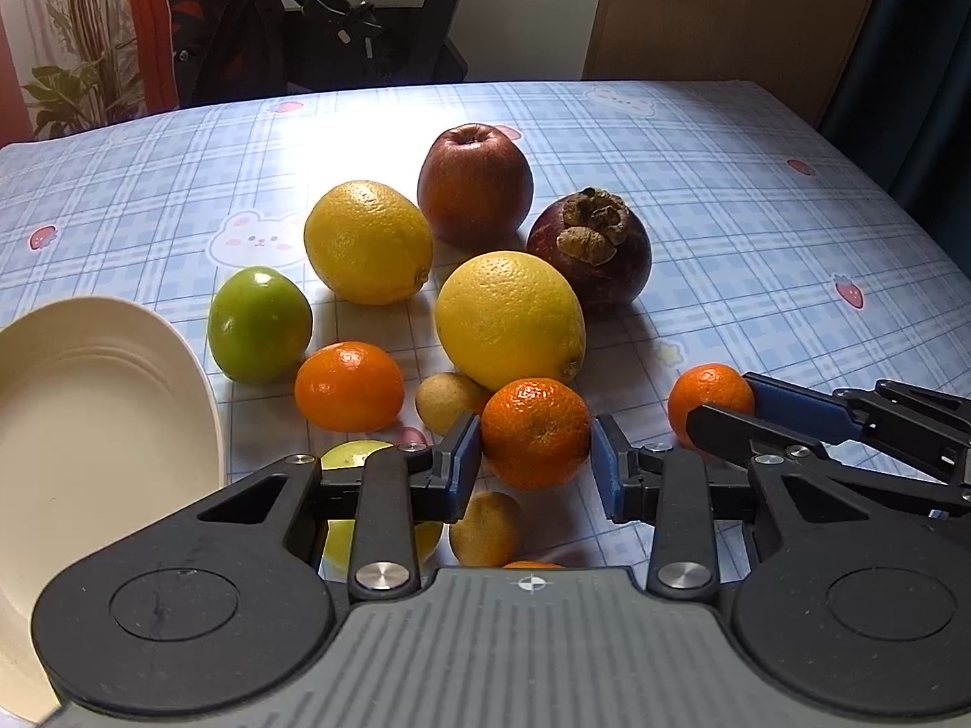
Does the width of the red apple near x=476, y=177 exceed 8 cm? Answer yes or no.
No.

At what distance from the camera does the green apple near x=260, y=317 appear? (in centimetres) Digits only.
16.6

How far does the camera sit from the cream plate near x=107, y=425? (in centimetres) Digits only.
14.5

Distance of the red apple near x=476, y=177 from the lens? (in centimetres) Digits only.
22.1

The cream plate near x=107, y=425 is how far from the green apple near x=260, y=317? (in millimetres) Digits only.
86

